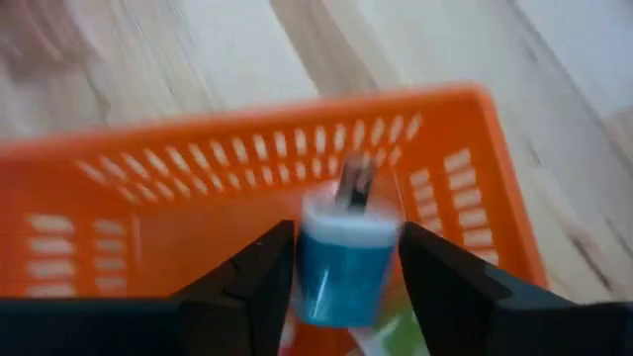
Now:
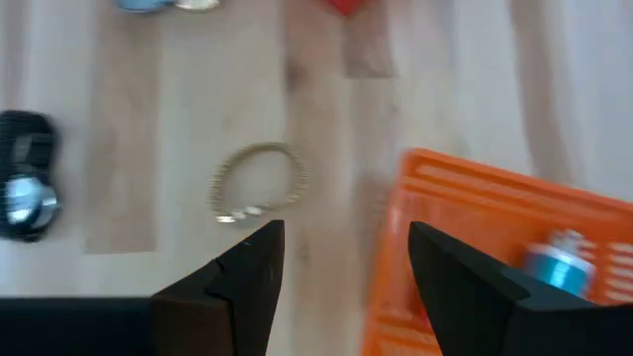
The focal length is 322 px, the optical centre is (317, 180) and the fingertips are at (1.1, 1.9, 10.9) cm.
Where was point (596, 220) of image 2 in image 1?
[396, 137]
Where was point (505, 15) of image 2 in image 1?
out of view
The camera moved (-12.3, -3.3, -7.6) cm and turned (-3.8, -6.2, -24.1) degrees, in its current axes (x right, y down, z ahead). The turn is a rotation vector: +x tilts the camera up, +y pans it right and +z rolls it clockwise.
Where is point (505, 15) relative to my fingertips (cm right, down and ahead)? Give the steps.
Same point in image 1: out of view, so can't triangulate
Estimated depth ≈ 24.4 cm
Right of the camera ≈ 14.5 cm
Down from the camera ≈ -12.7 cm
Offset = (right, down, depth) - fingertips = (14.5, -12.7, 24.4) - (1.1, 1.9, 10.9) = (13.4, -14.6, 13.5) cm
Would the fingertips close on that exact spot? no
